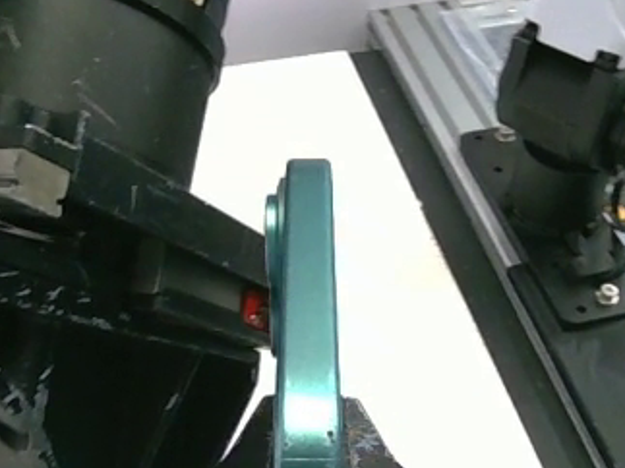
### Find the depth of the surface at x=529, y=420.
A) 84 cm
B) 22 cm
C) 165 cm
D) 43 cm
D

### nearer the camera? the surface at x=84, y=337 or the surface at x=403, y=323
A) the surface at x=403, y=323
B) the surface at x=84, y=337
B

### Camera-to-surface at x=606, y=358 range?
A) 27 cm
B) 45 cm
B

